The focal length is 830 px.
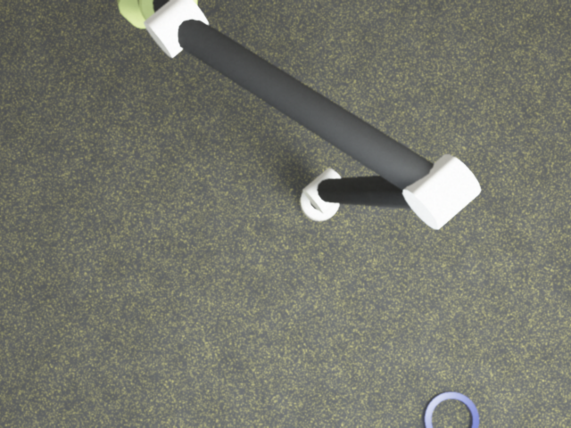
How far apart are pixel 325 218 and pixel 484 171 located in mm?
322

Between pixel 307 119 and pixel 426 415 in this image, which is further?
pixel 426 415

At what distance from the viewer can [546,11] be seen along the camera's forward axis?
1.63 metres

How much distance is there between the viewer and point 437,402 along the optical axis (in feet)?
4.95

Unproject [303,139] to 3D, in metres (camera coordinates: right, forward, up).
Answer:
(0.035, 1.580, 0.141)

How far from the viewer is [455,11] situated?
162.3cm

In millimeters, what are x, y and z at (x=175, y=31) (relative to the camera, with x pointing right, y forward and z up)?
(-130, 985, 216)

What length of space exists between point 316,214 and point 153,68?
0.42 meters

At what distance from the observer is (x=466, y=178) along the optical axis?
84.9 cm

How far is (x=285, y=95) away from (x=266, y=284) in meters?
0.67

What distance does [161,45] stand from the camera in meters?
1.02

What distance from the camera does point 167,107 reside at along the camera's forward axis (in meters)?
1.58

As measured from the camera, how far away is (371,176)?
111.1cm

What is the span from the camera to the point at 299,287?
1546 mm

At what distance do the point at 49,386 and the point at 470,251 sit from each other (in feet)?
2.67

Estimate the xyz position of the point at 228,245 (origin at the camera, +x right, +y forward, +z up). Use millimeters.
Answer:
(-105, 1549, -59)

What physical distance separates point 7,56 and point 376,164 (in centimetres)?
96.3

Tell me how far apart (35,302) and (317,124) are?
827 mm

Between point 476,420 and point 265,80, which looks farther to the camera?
point 476,420

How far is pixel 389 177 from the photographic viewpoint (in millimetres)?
883
